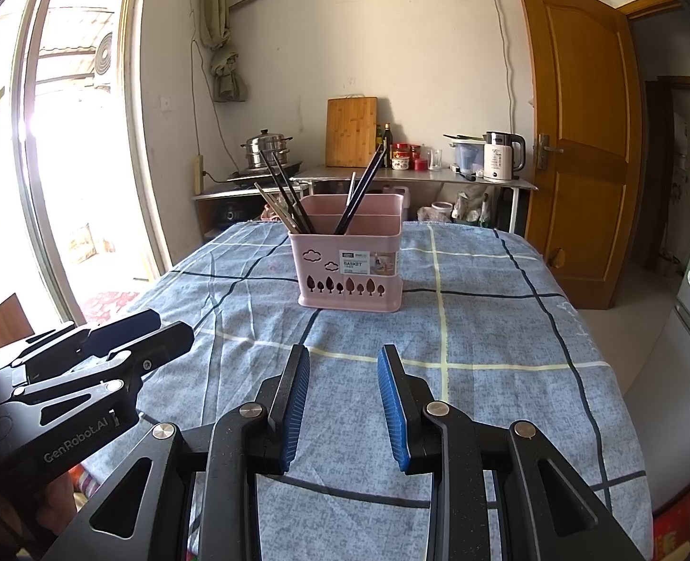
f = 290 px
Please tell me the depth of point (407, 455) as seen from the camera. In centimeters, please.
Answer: About 6.6 centimeters.
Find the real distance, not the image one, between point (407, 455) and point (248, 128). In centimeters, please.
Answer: About 210.8 centimeters.
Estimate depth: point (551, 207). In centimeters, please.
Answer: About 121.9 centimeters.
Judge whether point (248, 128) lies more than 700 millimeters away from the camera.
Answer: Yes.
